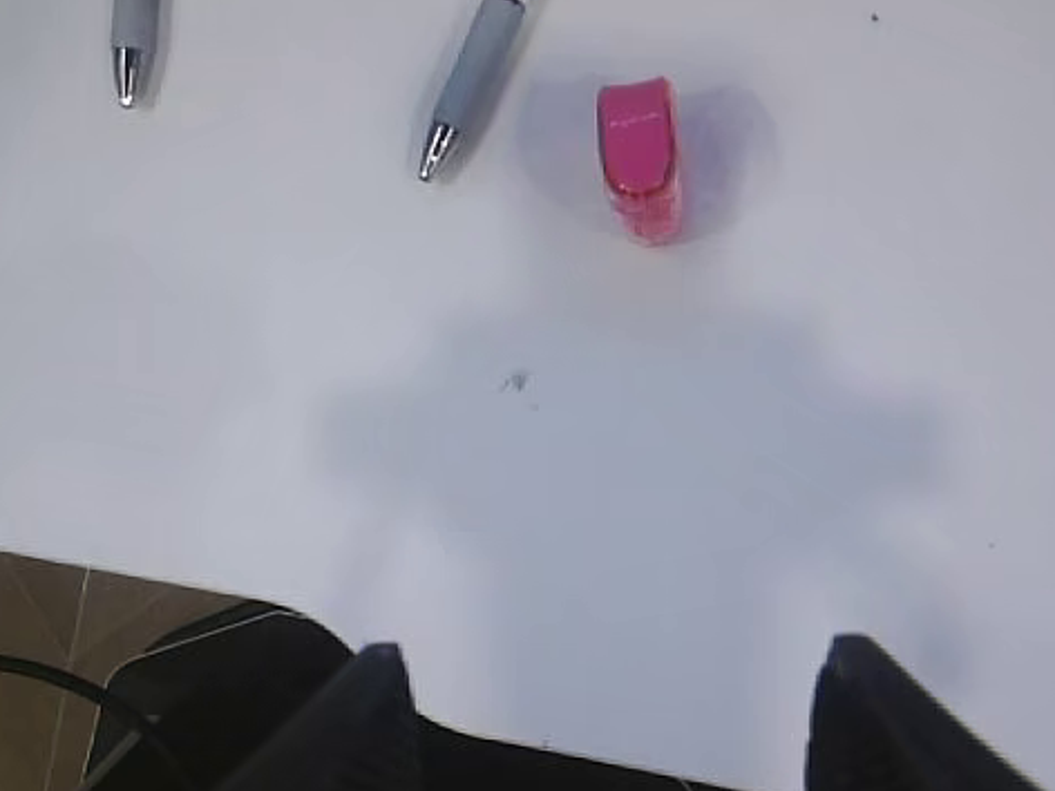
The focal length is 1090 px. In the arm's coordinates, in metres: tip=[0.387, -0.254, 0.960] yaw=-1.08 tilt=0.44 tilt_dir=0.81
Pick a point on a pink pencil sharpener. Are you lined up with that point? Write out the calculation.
Pink pencil sharpener: pixel (638, 135)
Spot straight below the gripper: (689, 527)
Error right in the picture: about -0.011 m
Error up in the picture: about 0.099 m
Picture right, in the arm's axes = (cos(yaw), sin(yaw)) = (cos(-1.08), sin(-1.08)) = (0.471, -0.882)
Picture up, in the arm's axes = (-sin(yaw), cos(yaw)) = (0.882, 0.471)
Move = error right * picture right + error up * picture up = -0.011 * (0.471, -0.882) + 0.099 * (0.882, 0.471) = (0.082, 0.056) m
New position = tip + move = (0.387, -0.254) + (0.082, 0.056) = (0.469, -0.198) m
Distance to move = sqrt(0.082^2 + 0.056^2) = 0.099 m
Lined up (within 0.02 m)? 0.099 >= 0.02, so no
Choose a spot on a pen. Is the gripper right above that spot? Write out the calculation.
Pen: pixel (488, 45)
Spot straight below the gripper: (689, 527)
Error right in the picture: about -0.055 m
Error up in the picture: about 0.133 m
Picture right, in the arm's axes = (cos(yaw), sin(yaw)) = (cos(-1.08), sin(-1.08)) = (0.471, -0.882)
Picture up, in the arm's axes = (-sin(yaw), cos(yaw)) = (0.882, 0.471)
Move = error right * picture right + error up * picture up = -0.055 * (0.471, -0.882) + 0.133 * (0.882, 0.471) = (0.091, 0.111) m
New position = tip + move = (0.387, -0.254) + (0.091, 0.111) = (0.478, -0.143) m
Distance to move = sqrt(0.091^2 + 0.111^2) = 0.144 m
Lined up (within 0.02 m)? 0.144 >= 0.02, so no
